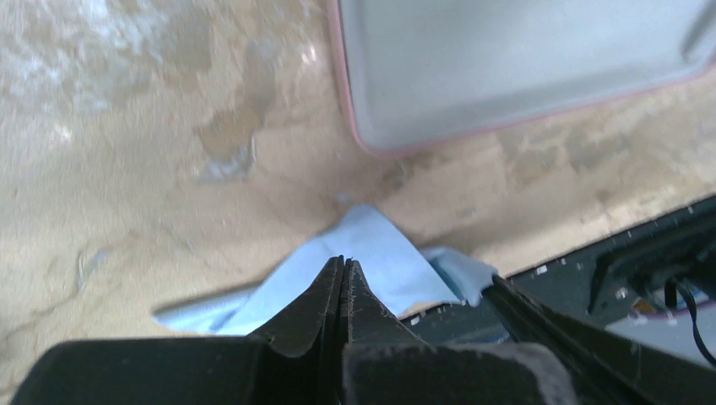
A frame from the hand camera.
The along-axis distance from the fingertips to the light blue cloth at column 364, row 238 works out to 2.1 centimeters.
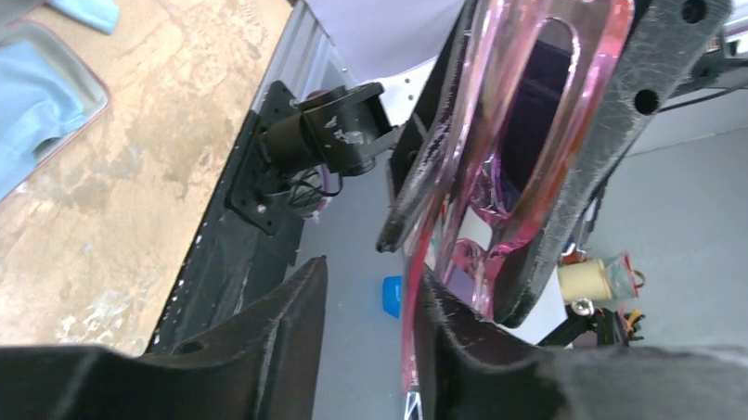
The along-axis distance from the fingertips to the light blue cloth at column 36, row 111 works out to 13.8 centimeters.
